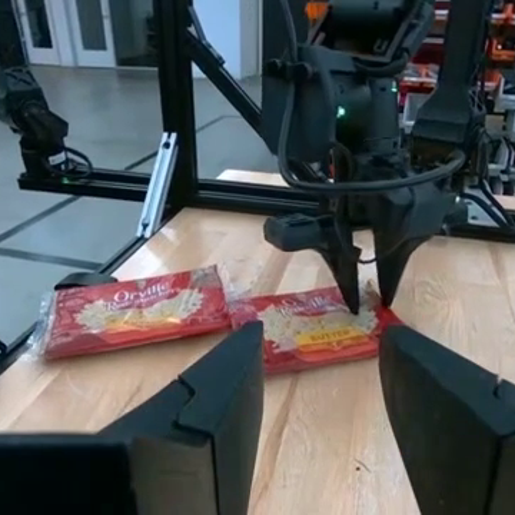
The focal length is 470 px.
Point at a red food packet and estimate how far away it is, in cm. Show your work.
Pixel: (106, 316)
Edge pixels: (40, 327), (225, 297)
Apparent span = √((225 - 40)² + (327 - 297)²) = 187 px
Physical span ≈ 16.3 cm
Depth = focal length · physical span / apparent span = 470 · 16.3 / 187 = 41.0 cm
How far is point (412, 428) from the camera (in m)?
0.086
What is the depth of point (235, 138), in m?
3.882
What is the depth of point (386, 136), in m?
0.371
